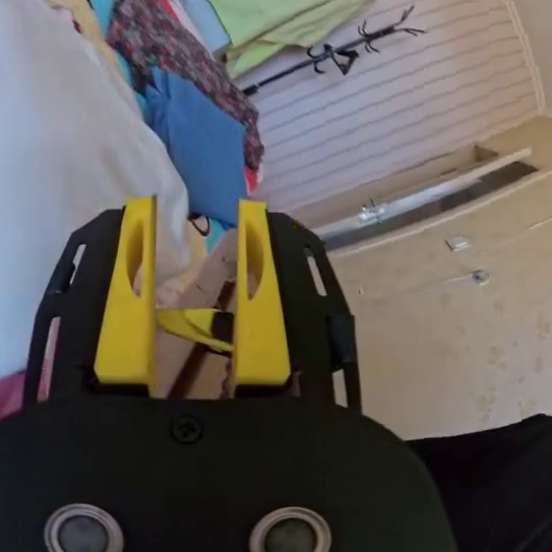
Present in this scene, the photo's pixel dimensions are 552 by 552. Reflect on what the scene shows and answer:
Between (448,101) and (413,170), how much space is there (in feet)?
2.111

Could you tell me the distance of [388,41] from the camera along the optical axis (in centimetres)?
159.1

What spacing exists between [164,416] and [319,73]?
2255 mm

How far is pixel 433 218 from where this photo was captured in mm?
1532

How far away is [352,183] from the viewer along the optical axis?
233.0 centimetres

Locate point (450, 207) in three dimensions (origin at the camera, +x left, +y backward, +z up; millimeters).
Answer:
(-1049, -1547, 332)

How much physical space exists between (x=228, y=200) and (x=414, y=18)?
220.5cm

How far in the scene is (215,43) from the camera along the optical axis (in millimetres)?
1325

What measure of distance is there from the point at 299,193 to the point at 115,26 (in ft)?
7.045

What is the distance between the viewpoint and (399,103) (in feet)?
6.181

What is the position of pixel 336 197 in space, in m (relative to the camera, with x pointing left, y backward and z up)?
(-0.535, -2.398, 0.638)

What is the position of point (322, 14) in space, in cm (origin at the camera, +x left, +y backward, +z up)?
(-41.6, -134.0, 158.7)

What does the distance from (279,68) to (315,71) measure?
26.5 centimetres

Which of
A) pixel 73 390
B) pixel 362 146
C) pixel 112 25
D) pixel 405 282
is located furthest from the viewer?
pixel 362 146

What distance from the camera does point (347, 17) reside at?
1.406 metres

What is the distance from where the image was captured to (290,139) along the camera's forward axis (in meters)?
2.117

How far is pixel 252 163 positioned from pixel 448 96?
2069mm

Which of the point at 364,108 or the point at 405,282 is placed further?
the point at 364,108

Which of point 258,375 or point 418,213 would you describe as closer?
point 258,375

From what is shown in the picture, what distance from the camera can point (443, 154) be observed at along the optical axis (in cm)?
212.7

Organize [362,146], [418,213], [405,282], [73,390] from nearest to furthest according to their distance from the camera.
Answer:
[73,390], [405,282], [418,213], [362,146]

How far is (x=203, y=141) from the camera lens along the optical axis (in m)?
0.539

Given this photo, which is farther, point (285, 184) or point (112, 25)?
point (285, 184)
